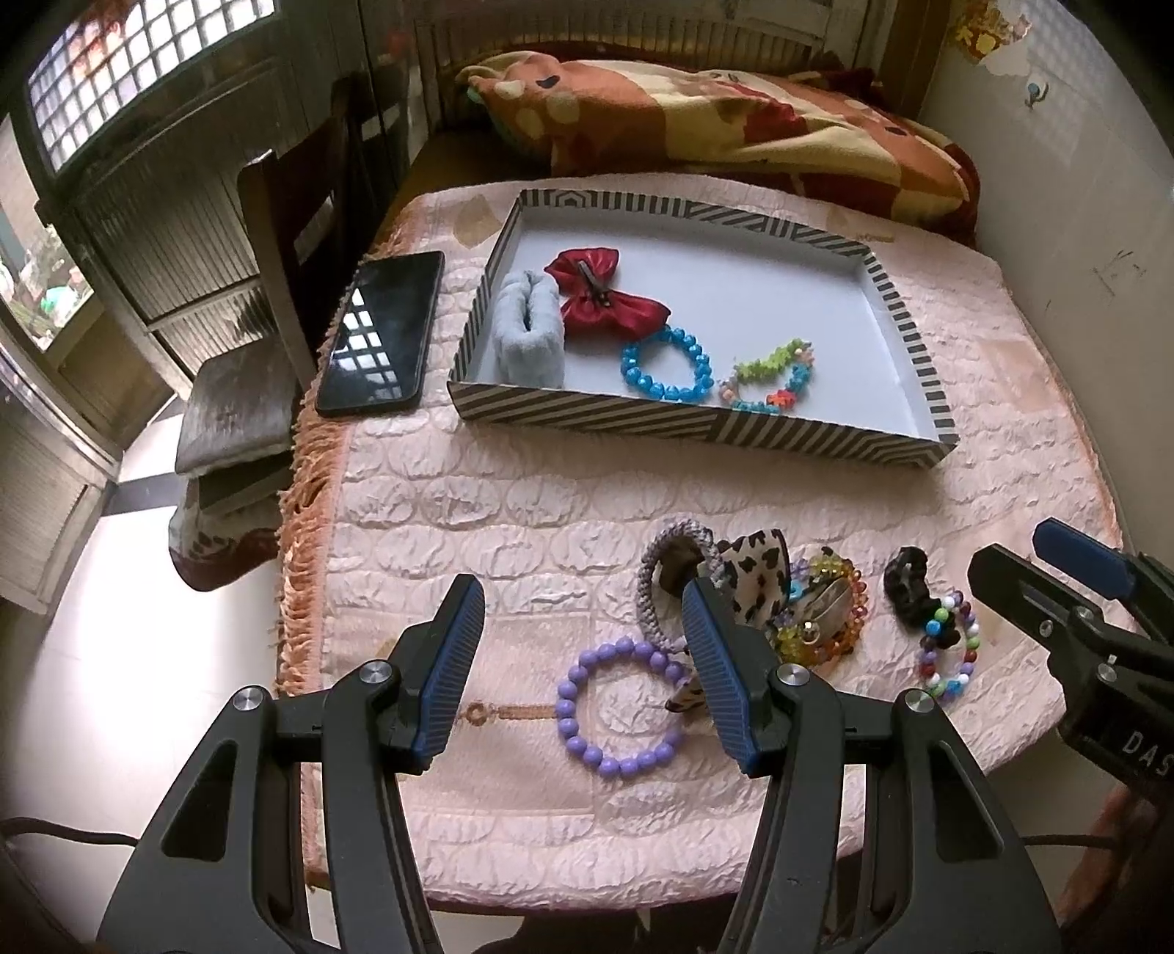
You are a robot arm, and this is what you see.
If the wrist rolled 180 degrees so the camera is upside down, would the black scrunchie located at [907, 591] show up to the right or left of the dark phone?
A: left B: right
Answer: A
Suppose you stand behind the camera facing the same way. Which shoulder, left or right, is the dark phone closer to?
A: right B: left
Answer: B
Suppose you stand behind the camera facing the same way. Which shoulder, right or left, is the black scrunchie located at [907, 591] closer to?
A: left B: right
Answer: B
